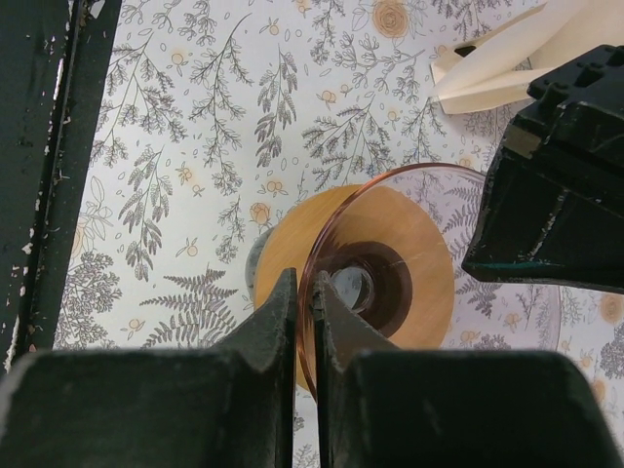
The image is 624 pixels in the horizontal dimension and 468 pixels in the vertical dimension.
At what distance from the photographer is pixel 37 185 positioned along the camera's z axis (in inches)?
11.18

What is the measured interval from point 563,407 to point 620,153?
0.277ft

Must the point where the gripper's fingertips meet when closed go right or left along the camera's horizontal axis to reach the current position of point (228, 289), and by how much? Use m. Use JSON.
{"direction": "left", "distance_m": 0.068}

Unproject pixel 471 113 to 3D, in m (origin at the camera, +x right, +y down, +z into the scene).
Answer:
(0.171, -0.130, 0.404)

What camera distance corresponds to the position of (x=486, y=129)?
1.342 feet

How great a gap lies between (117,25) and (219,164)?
0.437ft

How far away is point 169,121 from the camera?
1.027 ft

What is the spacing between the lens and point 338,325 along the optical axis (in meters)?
0.09

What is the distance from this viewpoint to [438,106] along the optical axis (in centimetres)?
39.1

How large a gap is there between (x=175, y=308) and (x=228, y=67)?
209 mm

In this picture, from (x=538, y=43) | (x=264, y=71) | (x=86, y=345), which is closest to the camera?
(x=86, y=345)

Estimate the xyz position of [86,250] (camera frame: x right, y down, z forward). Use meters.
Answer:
(-0.174, 0.011, 0.295)

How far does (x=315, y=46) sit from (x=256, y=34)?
54 mm

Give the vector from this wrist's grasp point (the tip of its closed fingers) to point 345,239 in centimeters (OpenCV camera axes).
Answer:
(2.1, -1.5, 5.5)

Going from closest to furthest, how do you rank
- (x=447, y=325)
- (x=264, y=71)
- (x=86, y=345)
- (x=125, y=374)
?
1. (x=125, y=374)
2. (x=447, y=325)
3. (x=86, y=345)
4. (x=264, y=71)

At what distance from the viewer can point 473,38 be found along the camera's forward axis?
0.40 meters

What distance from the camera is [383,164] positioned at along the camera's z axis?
37.2 centimetres

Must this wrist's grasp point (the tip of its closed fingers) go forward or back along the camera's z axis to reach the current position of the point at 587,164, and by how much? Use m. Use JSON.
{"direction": "back", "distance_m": 0.051}

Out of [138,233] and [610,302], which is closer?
[138,233]

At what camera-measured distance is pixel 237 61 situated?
1.081 feet

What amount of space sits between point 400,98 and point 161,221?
0.25 m

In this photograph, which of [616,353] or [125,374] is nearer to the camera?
[125,374]

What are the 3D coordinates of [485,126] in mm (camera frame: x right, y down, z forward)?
(188, -117, 409)

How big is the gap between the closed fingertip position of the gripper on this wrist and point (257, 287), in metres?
0.05

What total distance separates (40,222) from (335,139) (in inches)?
9.90

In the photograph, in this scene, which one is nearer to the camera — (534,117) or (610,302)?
(534,117)

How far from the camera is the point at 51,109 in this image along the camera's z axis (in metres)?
0.29
